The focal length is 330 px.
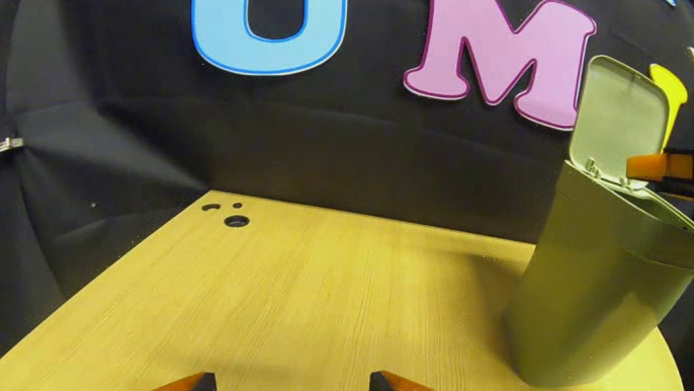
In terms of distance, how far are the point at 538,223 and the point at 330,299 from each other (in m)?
0.497

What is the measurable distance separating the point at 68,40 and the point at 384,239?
89.9 cm

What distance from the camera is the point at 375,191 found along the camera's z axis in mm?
672

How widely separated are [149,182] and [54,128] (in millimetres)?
300

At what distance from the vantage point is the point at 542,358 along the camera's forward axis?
31.1 cm

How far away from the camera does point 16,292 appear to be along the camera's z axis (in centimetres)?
42.4

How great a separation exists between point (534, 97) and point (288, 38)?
0.453 meters

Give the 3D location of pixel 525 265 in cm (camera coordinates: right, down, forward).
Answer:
(40.6, 15.9, 63.1)

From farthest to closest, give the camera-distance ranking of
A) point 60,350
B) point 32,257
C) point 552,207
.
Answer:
point 32,257
point 552,207
point 60,350

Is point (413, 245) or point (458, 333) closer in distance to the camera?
point (458, 333)

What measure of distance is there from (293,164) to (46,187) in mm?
610

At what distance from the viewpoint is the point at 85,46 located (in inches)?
19.12

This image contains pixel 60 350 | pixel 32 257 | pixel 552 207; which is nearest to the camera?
pixel 60 350

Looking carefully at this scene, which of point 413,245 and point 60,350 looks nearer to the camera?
point 60,350

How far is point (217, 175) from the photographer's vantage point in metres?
0.689

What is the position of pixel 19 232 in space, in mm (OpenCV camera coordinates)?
(-749, 65, 458)

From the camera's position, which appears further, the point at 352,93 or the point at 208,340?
the point at 352,93

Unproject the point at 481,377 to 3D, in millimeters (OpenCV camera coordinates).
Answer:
(196, 264, 347)

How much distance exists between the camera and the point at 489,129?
22.04 inches

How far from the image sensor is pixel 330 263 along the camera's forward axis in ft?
1.820

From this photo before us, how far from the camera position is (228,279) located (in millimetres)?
467

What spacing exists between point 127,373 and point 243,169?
51.3cm

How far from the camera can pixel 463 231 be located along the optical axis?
71.6cm
